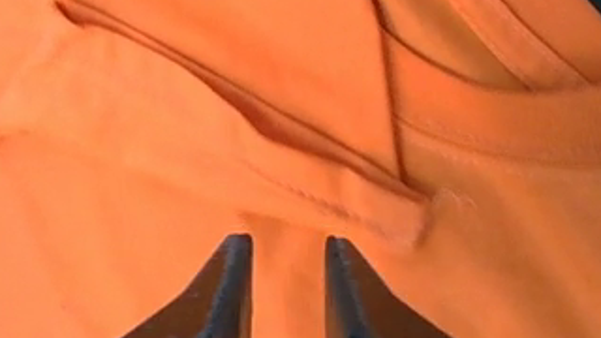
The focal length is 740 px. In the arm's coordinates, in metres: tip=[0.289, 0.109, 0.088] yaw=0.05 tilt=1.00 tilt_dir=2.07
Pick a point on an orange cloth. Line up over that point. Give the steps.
Orange cloth: at (143, 40)
Where the gripper would land: (434, 225)
Gap right in the image: about -0.096 m
Gap up in the image: about 0.060 m
Image right, in the arm's axes = (cos(yaw), sin(yaw)) = (cos(0.05), sin(0.05)) = (0.999, 0.050)
Image up, in the arm's axes = (-sin(yaw), cos(yaw)) = (-0.050, 0.999)
Move = gap right * image right + gap up * image up = -0.096 * (0.999, 0.050) + 0.060 * (-0.050, 0.999) = (-0.099, 0.055) m
Goal = tip + move = (0.289, 0.109) + (-0.099, 0.055) = (0.190, 0.164) m
Distance to move = sqrt((-0.099)^2 + 0.055^2) = 0.113 m
Already lined up (within 0.02 m)? 0.113 >= 0.02, so no
